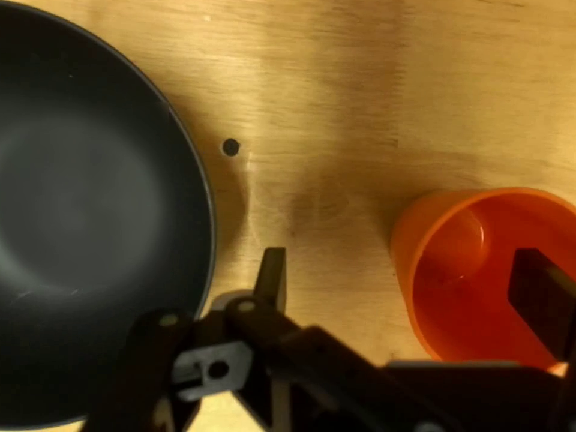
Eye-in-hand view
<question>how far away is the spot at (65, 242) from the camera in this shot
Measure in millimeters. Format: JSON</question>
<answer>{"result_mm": 250}</answer>
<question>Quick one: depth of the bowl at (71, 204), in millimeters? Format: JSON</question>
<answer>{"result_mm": 246}</answer>
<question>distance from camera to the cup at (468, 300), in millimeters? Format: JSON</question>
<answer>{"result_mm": 226}</answer>
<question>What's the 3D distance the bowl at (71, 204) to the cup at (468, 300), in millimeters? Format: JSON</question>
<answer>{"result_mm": 218}</answer>
